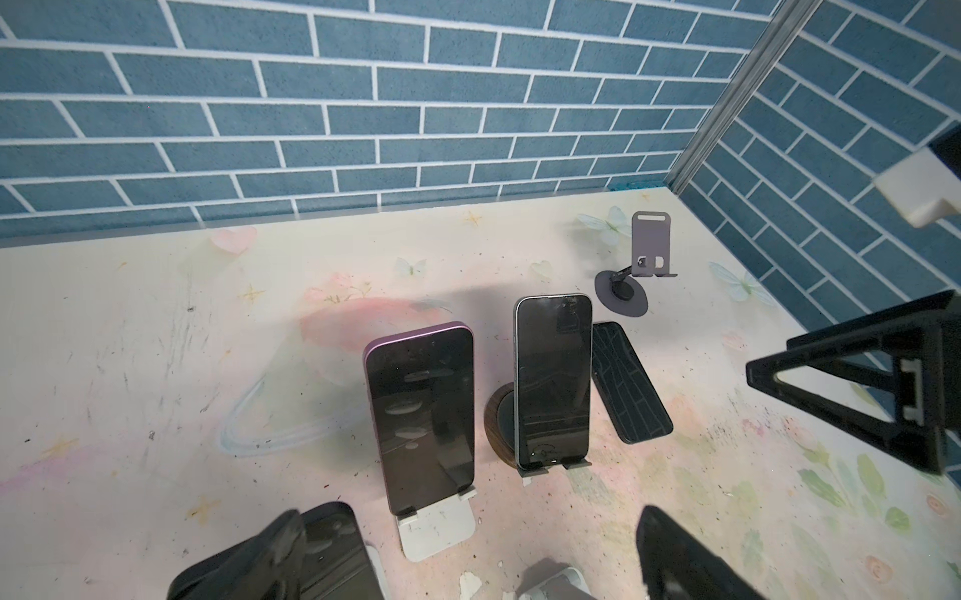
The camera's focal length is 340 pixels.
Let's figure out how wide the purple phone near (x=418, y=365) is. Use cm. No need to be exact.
~7 cm
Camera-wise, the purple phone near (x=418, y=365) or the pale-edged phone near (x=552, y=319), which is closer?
the purple phone
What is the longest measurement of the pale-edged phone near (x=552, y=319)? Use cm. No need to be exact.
~14 cm
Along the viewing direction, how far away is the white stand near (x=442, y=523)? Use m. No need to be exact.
~0.30 m
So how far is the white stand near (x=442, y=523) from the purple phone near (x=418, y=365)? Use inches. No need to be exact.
~7 in
